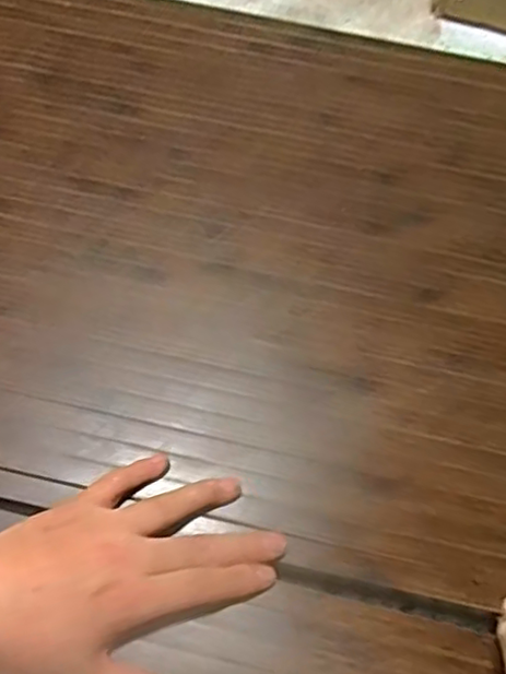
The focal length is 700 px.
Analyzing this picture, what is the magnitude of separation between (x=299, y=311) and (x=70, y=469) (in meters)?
0.177

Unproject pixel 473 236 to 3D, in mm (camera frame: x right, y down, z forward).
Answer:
(154, -70, 502)

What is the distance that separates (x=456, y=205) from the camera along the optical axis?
514 mm

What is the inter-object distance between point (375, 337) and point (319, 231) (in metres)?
0.087

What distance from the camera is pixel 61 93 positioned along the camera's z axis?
527 millimetres

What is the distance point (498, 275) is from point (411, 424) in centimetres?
13.2

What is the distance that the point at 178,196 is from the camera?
0.497 meters

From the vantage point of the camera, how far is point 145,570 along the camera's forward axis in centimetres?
34.7

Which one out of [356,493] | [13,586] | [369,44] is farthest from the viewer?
[369,44]

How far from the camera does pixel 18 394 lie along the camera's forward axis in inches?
16.42

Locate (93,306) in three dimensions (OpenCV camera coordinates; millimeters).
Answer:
(-104, -20, 447)

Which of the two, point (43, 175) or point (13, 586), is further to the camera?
point (43, 175)

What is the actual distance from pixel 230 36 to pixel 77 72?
12.7 centimetres

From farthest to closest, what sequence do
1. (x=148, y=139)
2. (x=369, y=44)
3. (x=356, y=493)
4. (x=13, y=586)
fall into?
(x=369, y=44), (x=148, y=139), (x=356, y=493), (x=13, y=586)

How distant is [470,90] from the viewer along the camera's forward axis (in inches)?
22.42

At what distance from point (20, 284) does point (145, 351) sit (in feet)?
0.312

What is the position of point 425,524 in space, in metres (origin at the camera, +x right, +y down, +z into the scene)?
(0.097, 0.107, 0.401)

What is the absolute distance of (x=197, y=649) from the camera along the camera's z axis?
0.360 m

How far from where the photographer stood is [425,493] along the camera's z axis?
0.410 meters

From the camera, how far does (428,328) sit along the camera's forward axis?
0.463m

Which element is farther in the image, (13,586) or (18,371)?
(18,371)

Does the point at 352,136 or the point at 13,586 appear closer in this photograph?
the point at 13,586

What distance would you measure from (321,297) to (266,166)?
0.115 meters
